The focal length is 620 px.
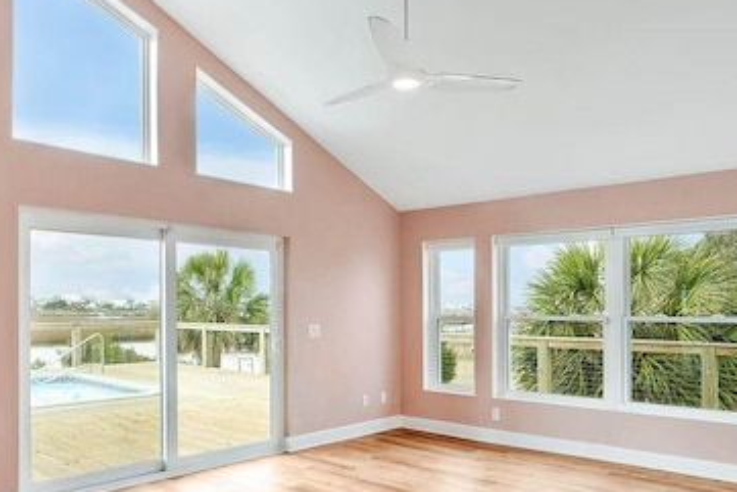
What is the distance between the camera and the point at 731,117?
4.58 metres

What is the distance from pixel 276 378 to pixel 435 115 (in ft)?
8.92

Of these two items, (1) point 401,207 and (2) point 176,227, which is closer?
(2) point 176,227

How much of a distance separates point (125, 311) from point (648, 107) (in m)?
4.10

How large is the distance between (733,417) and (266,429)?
391cm

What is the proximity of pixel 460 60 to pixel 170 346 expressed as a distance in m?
3.07

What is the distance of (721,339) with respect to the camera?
16.9 feet

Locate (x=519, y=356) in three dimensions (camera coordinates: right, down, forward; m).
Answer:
(1.51, 1.13, 6.26)

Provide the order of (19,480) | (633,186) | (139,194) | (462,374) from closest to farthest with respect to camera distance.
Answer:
(19,480) < (139,194) < (633,186) < (462,374)

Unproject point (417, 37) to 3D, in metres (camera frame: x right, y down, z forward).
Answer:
(0.32, -1.41, 4.48)

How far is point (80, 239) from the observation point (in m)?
4.42

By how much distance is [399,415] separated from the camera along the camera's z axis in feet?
22.7

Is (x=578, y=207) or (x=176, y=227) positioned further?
(x=578, y=207)

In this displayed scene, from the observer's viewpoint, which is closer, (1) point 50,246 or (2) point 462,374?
(1) point 50,246

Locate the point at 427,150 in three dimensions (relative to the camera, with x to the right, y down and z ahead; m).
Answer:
(0.52, -0.85, 5.86)

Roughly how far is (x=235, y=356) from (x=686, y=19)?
13.3 feet

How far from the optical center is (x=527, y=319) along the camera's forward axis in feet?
20.4

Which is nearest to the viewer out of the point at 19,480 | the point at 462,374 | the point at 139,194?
the point at 19,480

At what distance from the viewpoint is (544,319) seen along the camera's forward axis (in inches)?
240

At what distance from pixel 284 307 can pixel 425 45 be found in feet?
8.53

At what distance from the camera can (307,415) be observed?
5.81 meters

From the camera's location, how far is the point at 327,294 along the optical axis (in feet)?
20.2

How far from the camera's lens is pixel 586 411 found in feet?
18.5
